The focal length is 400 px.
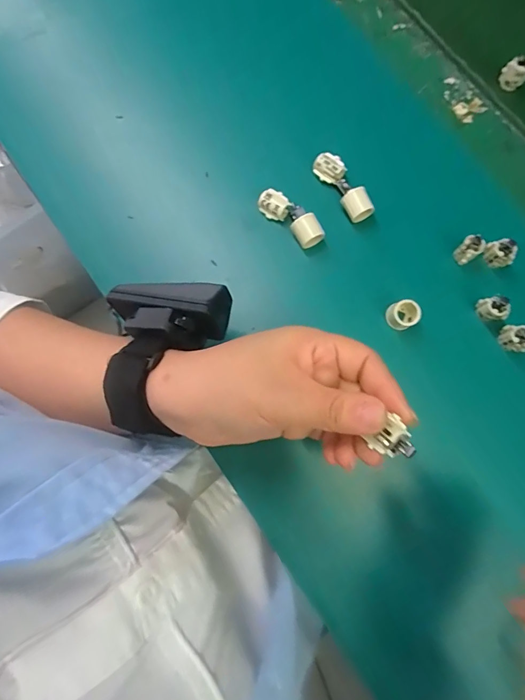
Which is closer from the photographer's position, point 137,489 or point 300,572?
point 137,489

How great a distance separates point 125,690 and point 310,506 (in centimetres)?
26.9

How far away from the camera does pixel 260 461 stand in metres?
0.423

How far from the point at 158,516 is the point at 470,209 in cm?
31.3

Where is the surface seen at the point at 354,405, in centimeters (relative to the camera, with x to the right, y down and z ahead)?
(4.5, 2.7, 19.2)

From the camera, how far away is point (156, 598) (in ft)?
0.558

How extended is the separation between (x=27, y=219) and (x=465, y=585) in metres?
0.812

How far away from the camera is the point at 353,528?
1.248 ft

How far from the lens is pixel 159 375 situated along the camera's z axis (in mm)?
217

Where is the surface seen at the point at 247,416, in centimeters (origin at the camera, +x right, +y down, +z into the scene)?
(-0.7, 3.4, 20.4)

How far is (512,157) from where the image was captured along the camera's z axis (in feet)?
1.023

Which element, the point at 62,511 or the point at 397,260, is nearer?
the point at 62,511

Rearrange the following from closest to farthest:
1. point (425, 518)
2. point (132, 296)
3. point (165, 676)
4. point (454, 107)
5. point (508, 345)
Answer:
point (165, 676)
point (132, 296)
point (508, 345)
point (454, 107)
point (425, 518)

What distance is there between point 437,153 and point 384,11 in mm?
144

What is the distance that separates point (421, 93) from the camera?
0.330 m

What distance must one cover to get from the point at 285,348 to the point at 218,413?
0.048m

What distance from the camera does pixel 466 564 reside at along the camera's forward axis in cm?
32.8

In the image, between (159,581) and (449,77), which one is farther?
(449,77)

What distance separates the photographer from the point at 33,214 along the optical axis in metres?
0.718

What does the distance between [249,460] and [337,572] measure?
134mm

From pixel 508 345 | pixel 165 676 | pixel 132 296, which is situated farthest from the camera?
pixel 508 345

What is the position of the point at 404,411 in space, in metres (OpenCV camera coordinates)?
(0.071, 0.031, 0.196)

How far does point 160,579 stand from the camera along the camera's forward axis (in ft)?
0.572
